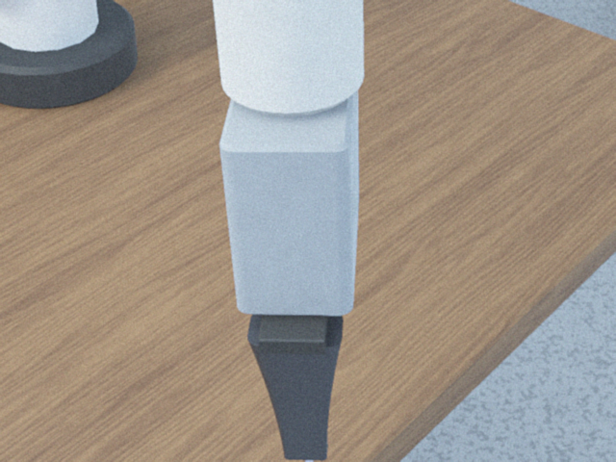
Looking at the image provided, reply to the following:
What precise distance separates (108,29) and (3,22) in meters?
0.08

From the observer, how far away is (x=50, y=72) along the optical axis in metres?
0.74

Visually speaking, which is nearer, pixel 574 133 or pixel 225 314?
pixel 225 314

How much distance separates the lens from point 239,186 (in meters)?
0.28

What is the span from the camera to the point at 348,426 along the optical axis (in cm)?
53.1

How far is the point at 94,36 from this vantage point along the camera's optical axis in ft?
2.54

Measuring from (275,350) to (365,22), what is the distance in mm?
601

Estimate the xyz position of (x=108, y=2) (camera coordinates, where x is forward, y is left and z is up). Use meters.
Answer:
(0.815, 0.158, 0.180)

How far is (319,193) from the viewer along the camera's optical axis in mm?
284

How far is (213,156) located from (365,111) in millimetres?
123

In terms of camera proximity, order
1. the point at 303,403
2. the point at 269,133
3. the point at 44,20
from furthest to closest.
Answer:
the point at 44,20, the point at 303,403, the point at 269,133

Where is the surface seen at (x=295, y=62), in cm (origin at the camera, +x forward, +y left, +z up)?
(27.5, 0.3, 4.5)

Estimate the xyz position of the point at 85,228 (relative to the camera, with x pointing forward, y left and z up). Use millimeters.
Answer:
(653, 141, 2)

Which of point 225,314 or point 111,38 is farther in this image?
point 111,38

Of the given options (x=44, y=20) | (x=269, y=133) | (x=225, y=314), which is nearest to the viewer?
(x=269, y=133)

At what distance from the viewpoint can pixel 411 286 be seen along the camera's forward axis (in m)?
0.61

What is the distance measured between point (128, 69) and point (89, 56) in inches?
1.63

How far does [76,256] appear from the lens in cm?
63.2

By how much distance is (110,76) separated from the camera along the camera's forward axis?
766 mm

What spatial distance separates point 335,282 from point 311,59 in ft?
0.22

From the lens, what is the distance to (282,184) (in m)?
0.28

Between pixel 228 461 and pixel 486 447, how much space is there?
1.25 meters
